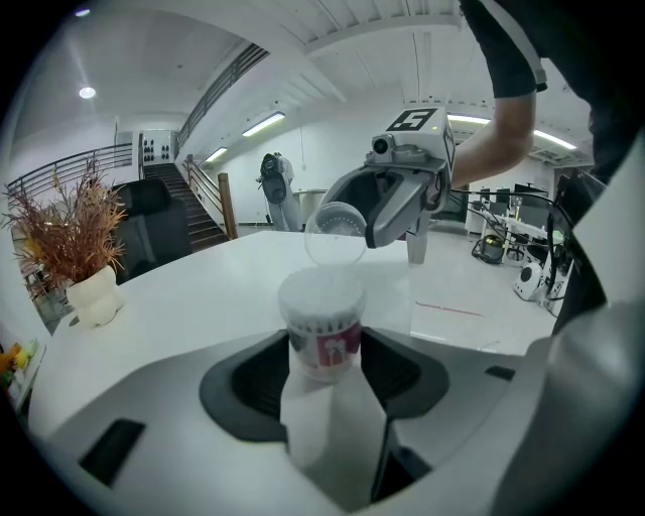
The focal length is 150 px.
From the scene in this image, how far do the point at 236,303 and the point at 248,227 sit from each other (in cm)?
477.6

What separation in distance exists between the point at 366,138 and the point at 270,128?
230.5cm

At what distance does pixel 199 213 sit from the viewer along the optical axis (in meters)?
2.643

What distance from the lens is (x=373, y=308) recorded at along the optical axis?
0.190 meters

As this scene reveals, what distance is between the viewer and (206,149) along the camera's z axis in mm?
3098

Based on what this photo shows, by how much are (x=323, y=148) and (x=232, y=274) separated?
311.5 cm

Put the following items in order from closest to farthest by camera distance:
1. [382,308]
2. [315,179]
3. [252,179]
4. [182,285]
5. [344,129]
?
[382,308], [182,285], [344,129], [315,179], [252,179]

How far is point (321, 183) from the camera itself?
2.843m

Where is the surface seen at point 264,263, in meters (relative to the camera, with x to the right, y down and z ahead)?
(-0.138, 0.012, 0.345)

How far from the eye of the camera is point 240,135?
3007 mm

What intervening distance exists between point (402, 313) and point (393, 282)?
0.072 m

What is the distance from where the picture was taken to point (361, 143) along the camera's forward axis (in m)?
2.222

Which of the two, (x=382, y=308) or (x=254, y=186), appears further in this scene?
(x=254, y=186)

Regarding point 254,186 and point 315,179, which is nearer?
point 315,179

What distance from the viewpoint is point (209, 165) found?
4123 mm

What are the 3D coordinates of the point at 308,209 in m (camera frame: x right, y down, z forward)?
(-0.300, -1.021, 3.041)

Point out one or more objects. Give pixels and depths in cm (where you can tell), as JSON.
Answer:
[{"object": "cotton swab container", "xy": [324, 320]}, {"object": "clear round lid", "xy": [336, 233]}, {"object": "white table", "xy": [182, 292], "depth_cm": 22.1}]

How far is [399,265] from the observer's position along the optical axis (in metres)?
0.294
